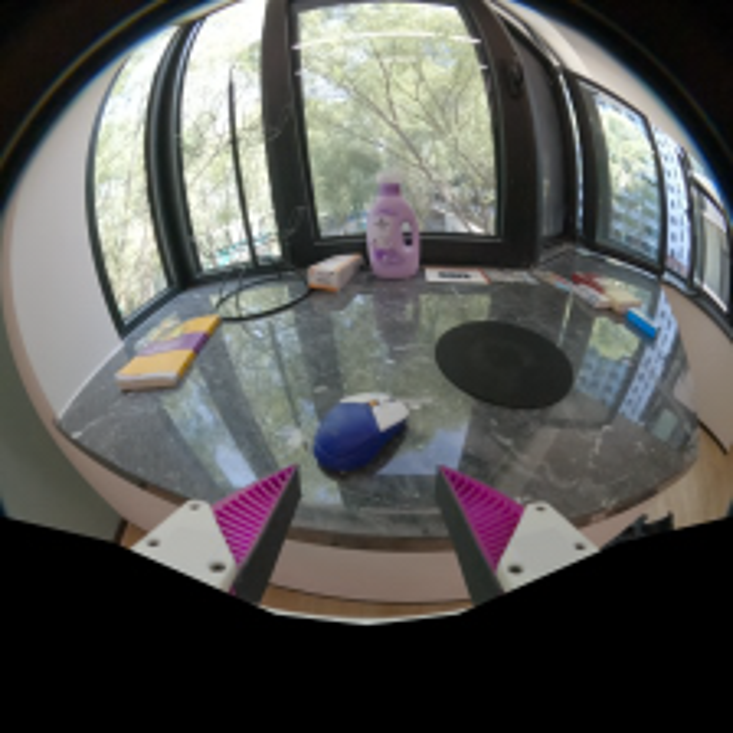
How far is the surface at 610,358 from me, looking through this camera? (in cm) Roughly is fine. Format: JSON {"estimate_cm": 36}
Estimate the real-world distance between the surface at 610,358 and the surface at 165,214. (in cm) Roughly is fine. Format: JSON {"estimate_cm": 128}
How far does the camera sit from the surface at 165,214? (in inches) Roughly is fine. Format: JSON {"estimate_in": 27}
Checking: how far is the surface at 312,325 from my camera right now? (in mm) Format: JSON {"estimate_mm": 519}
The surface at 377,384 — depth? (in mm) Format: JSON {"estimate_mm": 366}
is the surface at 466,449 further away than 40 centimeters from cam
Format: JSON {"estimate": false}
